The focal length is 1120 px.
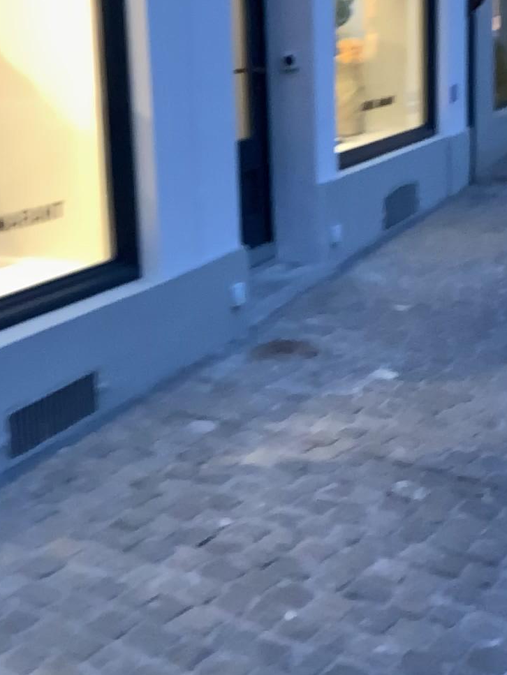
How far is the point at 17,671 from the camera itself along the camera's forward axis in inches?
93.8

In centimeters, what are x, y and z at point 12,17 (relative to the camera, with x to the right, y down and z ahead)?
(-90, -120, 411)

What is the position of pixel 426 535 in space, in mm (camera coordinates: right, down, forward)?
(439, 499, 2908)

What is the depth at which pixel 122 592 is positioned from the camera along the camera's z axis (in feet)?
8.80

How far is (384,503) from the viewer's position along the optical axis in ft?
10.1

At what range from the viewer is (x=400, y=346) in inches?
173

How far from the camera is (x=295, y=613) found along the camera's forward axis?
2576mm

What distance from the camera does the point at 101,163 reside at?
161 inches

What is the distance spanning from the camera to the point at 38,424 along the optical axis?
355 cm

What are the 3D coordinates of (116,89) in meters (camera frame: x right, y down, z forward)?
(-0.49, -0.89, 4.00)

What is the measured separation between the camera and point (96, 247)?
4.24 m

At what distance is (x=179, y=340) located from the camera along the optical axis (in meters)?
4.20
